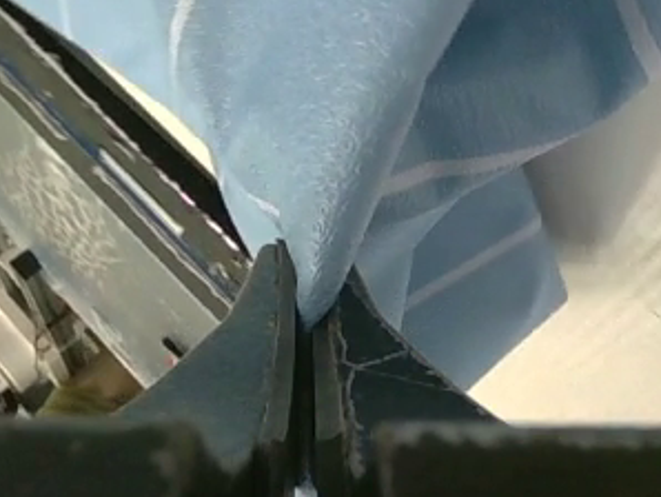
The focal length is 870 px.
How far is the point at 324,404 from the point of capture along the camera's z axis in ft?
0.275

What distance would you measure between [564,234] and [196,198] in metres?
0.241

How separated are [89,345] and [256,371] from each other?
1157 millimetres

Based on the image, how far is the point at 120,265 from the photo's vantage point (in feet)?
2.101

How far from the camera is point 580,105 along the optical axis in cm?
17.1

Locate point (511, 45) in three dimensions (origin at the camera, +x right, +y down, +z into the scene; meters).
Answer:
(0.035, -0.039, 0.165)

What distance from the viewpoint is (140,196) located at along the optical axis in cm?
49.4

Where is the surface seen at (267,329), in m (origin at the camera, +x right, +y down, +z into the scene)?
(-0.007, 0.009, 0.104)

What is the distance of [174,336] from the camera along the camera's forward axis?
663 mm

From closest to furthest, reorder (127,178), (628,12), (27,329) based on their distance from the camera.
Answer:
(628,12)
(127,178)
(27,329)

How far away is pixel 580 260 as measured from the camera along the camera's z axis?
235mm

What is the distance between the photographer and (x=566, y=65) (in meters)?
0.166

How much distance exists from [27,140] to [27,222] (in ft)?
0.815

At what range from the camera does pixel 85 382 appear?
1.216 metres

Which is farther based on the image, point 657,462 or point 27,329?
point 27,329

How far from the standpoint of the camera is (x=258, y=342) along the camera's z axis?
100 mm

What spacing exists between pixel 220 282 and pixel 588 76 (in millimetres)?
341

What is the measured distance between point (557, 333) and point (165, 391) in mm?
201

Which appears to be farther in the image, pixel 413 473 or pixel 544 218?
pixel 544 218

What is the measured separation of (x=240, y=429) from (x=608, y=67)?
11.9 cm

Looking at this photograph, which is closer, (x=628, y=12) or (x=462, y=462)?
(x=462, y=462)

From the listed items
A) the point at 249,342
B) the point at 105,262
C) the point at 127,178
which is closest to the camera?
the point at 249,342

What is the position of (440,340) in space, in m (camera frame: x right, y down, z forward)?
(0.026, 0.021, 0.207)
